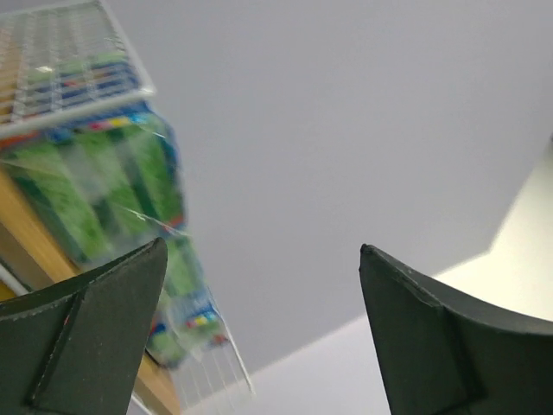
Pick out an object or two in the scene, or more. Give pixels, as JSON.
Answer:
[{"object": "packs", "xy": [96, 191]}]

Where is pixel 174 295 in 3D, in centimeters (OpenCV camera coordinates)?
(-7.5, 6.4, 25.1)

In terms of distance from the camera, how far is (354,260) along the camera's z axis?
613 mm

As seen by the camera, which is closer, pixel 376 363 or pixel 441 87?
pixel 441 87

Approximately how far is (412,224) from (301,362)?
0.377m

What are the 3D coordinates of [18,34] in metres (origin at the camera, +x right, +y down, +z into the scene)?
(-0.156, -0.107, 0.204)

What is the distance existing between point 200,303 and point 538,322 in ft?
0.775

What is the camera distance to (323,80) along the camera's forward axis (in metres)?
0.378

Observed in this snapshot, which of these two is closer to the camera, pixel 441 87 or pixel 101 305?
pixel 101 305

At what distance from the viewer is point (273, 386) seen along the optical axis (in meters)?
0.703

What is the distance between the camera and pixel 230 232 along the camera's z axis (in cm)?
44.7

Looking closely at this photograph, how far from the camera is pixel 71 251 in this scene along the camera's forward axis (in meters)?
0.173

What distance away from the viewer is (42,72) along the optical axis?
0.151 meters

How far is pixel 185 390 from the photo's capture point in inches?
26.05

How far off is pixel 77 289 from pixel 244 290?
1.486 ft

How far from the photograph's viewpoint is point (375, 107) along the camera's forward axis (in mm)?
428

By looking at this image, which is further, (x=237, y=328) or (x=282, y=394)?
(x=282, y=394)

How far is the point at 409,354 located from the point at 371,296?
0.038 m
